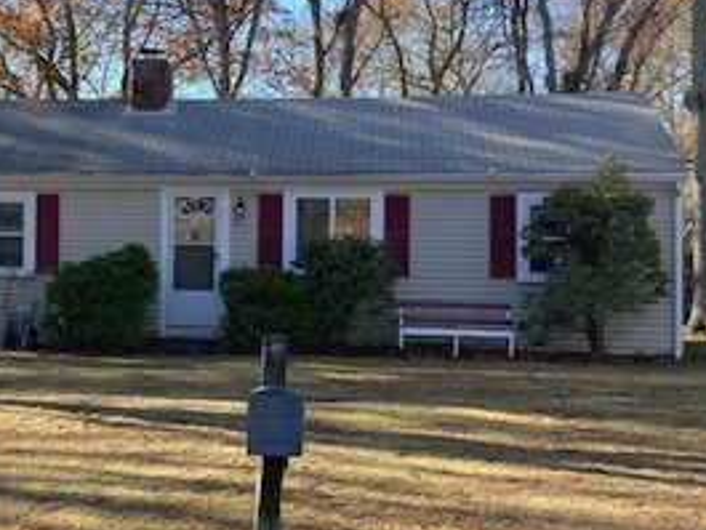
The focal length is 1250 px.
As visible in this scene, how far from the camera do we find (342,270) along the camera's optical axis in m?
16.2

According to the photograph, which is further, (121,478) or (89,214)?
(89,214)

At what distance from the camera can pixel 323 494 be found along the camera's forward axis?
687 cm

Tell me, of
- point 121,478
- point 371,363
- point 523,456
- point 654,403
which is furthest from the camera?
point 371,363

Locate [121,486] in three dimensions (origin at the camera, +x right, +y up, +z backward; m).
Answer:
(-1.31, -1.25, -6.93)

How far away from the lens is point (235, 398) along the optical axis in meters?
11.3

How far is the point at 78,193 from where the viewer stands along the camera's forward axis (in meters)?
17.1

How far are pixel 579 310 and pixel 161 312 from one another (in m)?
5.57

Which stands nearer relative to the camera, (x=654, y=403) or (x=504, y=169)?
(x=654, y=403)

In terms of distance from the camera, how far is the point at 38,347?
1663 cm

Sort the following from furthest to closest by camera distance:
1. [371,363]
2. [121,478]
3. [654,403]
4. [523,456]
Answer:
[371,363] > [654,403] > [523,456] > [121,478]

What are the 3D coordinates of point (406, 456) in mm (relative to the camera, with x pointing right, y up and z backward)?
(337, -1249, -8196)

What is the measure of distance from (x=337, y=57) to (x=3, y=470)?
28104 mm

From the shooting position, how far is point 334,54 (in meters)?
34.4

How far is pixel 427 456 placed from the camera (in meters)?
8.23

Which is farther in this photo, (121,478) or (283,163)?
(283,163)

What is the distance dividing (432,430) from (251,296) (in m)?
7.03

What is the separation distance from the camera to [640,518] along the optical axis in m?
6.67

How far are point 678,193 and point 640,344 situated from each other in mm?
2019

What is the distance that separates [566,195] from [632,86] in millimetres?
19456

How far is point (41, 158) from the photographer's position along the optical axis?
1756 cm

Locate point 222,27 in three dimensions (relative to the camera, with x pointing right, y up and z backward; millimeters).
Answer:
(-3103, 5614, -29303)

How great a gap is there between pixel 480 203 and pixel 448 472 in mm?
9351
